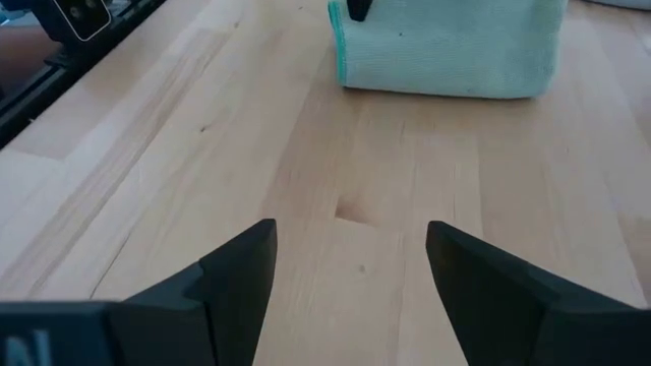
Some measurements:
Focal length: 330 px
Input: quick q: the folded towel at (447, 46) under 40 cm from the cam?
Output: yes
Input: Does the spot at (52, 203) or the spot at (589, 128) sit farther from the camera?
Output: the spot at (589, 128)
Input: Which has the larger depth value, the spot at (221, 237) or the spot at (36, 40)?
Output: the spot at (36, 40)
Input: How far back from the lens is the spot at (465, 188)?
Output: 23.3 cm
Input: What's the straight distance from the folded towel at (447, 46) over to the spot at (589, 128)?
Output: 14.6 cm
